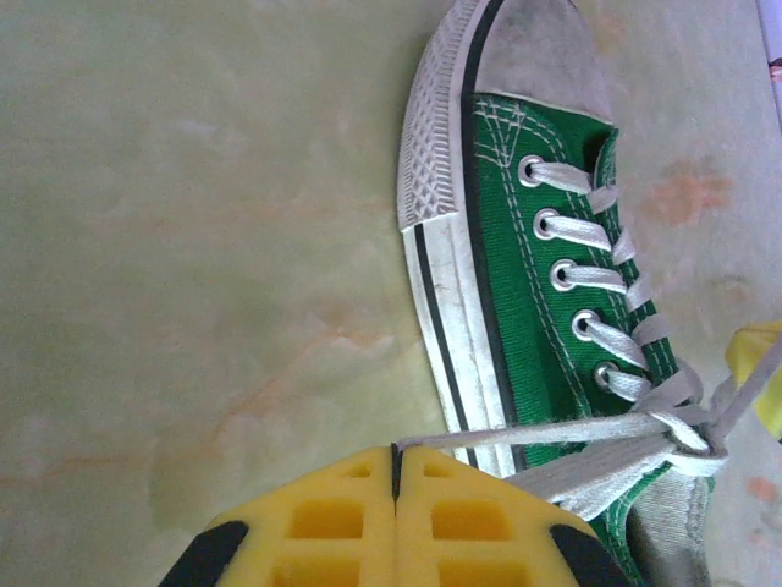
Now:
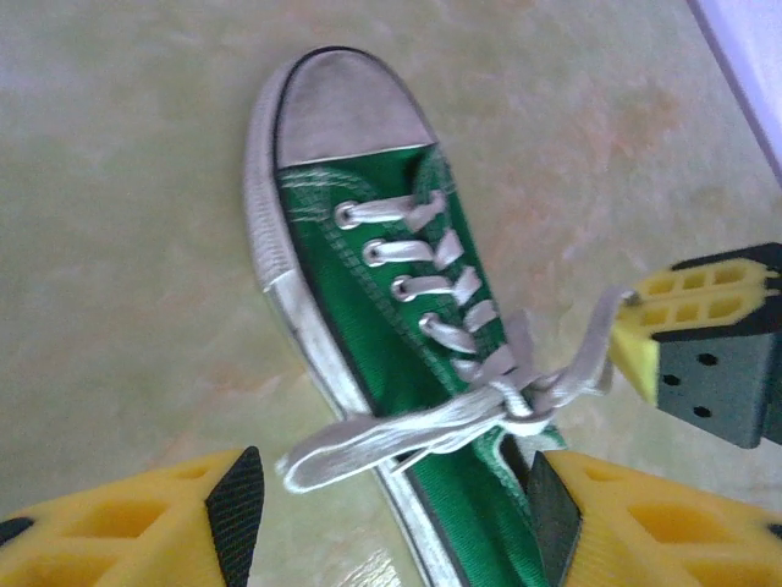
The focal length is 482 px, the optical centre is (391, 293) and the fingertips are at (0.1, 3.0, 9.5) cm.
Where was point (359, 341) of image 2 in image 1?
[510, 320]
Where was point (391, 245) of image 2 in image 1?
[567, 220]
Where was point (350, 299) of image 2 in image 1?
[510, 267]
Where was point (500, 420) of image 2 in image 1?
[671, 453]
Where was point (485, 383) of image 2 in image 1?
[645, 410]
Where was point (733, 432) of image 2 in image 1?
out of view
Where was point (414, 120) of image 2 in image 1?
[607, 94]
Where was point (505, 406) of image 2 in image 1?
[671, 438]
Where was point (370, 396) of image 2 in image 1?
[508, 388]
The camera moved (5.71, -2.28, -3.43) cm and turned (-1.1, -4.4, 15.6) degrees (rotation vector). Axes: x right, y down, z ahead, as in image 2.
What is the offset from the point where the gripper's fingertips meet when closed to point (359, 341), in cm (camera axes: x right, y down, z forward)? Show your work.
Same point in image 1: (510, 320)
Lens distortion: small
Corrected for the turn = (510, 320) rotated by (1.1, 4.4, -15.6) degrees = (551, 273)
Disparity in x = 551 - 359 = 192 px
Pixels from centre = 551 - 391 = 160 px
Depth = (focal length * move right - pixels from centre * move ahead) / disparity = (482 * 5.71 - 160 * (-3.43)) / 192 = (2752.22 - (-548.8)) / 192 = 3301.02 / 192 = 17.2 cm
Right of the camera = (x - centre x) * depth / focal length = (359 - 391) * 17.2 / 482 = -1.1 cm
Down from the camera = (y - centre y) * depth / focal length = (341 - 293) * 17.2 / 482 = 1.7 cm
From the fingertips = (right, down, depth) - fingertips = (-1.1, 1.7, 17.2) - (0.1, 3.0, 9.5) = (-1.2, -1.3, 7.7) cm
Is that point where the fingertips would close? no
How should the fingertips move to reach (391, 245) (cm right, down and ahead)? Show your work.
Same point in image 1: (567, 220)
Lens distortion: small
Corrected for the turn = (567, 220) rotated by (1.1, 4.4, -15.6) degrees = (582, 157)
Disparity in x = 582 - 391 = 191 px
Pixels from centre = 582 - 391 = 191 px
Depth = (focal length * move right - pixels from centre * move ahead) / disparity = (482 * 5.71 - 191 * (-3.43)) / 191 = (2752.22 - (-655.13)) / 191 = 3407.35 / 191 = 17.8 cm
Right of the camera = (x - centre x) * depth / focal length = (391 - 391) * 17.8 / 482 = 0.0 cm
Down from the camera = (y - centre y) * depth / focal length = (245 - 293) * 17.8 / 482 = -1.8 cm
From the fingertips = (right, down, depth) - fingertips = (0.0, -1.8, 17.8) - (0.1, 3.0, 9.5) = (-0.1, -4.8, 8.3) cm
Is that point where the fingertips would close? no
